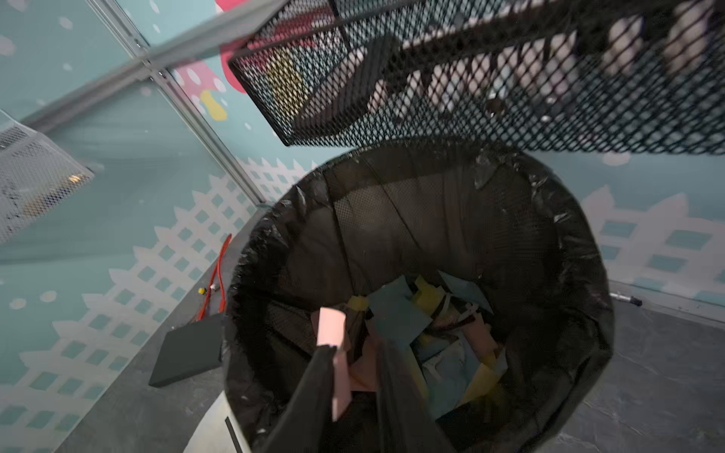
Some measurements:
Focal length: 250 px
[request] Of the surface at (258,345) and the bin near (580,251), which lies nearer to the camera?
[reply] The bin near (580,251) is closest.
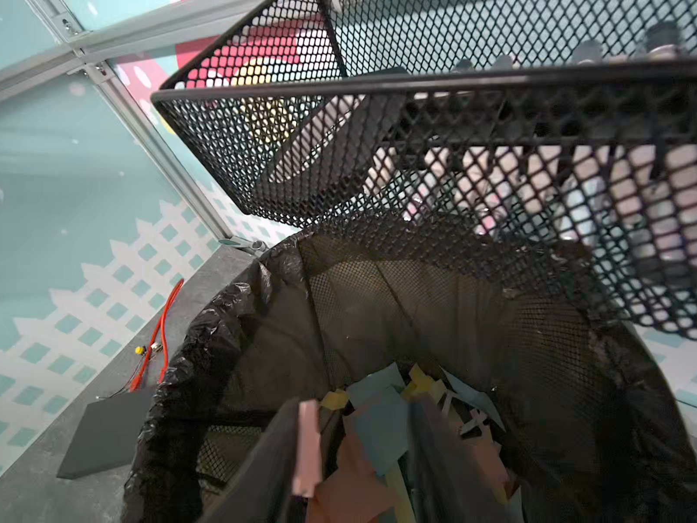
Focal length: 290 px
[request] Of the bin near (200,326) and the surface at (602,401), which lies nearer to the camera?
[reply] The surface at (602,401) is closest.
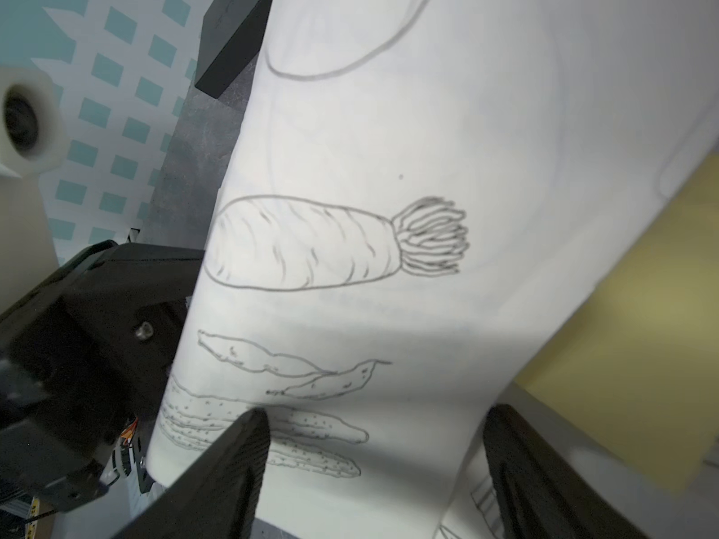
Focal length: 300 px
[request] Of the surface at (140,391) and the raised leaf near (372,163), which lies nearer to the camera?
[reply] The raised leaf near (372,163) is closest.
